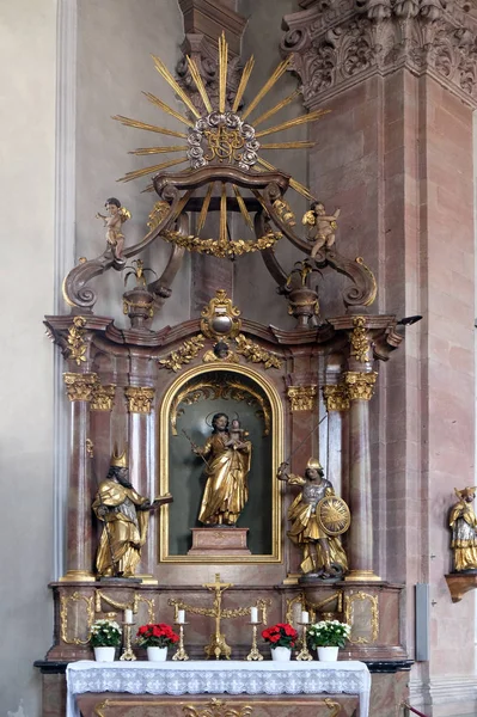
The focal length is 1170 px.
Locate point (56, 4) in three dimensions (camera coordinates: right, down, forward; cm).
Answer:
(-217, -424, 1395)

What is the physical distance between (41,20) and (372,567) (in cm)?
740

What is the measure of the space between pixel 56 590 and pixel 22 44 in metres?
6.28

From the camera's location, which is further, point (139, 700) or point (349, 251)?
point (349, 251)

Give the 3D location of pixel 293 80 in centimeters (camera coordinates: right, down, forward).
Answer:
(74, -376, 1580)

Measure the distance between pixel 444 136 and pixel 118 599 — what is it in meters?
6.89

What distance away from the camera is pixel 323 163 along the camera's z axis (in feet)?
49.8

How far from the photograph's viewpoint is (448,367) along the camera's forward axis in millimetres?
14008

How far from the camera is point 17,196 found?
13250 millimetres

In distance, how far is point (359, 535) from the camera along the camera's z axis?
12.5 metres

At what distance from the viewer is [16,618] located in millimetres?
12273

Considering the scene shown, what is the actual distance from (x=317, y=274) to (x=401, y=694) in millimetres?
5439

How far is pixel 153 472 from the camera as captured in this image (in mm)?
13086

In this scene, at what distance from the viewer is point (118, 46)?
14953 mm

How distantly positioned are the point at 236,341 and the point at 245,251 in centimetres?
103

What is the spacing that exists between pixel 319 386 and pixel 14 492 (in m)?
3.57

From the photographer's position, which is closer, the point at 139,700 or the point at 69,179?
the point at 139,700

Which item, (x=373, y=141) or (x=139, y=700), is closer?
(x=139, y=700)

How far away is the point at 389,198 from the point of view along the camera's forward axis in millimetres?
14234

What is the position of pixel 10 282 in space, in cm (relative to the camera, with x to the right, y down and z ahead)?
(-255, -85, 1301)

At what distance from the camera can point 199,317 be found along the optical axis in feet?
47.5
